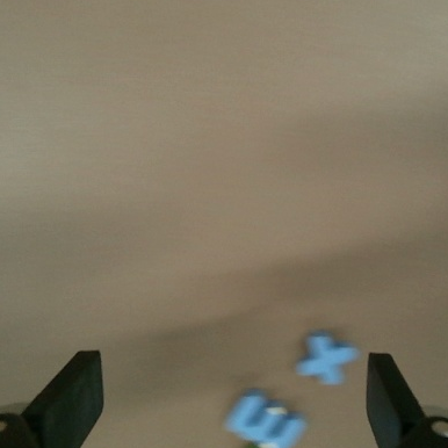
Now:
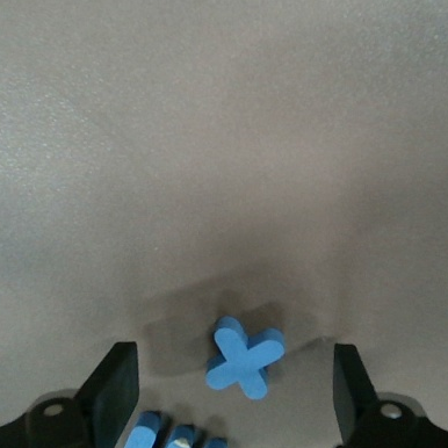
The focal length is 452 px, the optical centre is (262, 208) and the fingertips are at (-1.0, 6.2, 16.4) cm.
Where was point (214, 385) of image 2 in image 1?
[305, 372]
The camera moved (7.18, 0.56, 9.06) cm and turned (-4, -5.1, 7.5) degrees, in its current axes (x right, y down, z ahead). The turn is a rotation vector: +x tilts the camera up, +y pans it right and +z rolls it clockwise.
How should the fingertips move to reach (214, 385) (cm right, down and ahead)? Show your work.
Same point in image 1: (305, 372)
Lens distortion: small
Corrected for the turn = (305, 372) rotated by (4, 5.1, -7.5) degrees = (364, 330)
Parallax in x = 364 − 214 = 150 px
Pixels from centre = 364 − 262 = 102 px
Depth = (focal length × move right − pixels from centre × move ahead) ÷ parallax = (452 × 7.18 − 102 × 9.06) ÷ 150 = (3245.36 − 924.12) ÷ 150 = 2321.24 ÷ 150 = 15.5 cm
Right of the camera = (x − centre x) × depth ÷ focal length = (214 − 262) × 15.5 ÷ 452 = -1.6 cm
Down from the camera = (y − centre y) × depth ÷ focal length = (385 − 208) × 15.5 ÷ 452 = 6.1 cm
From the fingertips = (right, down, depth) − fingertips = (-1.6, 6.1, 15.5) − (-1.0, 6.2, 16.4) = (-0.6, -0.1, -0.9) cm
Is that point where the fingertips would close? yes
